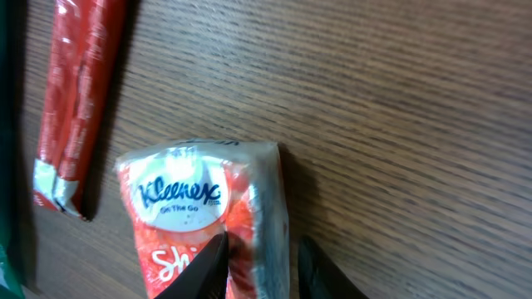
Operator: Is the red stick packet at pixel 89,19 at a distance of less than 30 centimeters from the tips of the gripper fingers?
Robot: yes
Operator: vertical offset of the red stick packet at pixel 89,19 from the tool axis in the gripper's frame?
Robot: 7.4 centimeters up
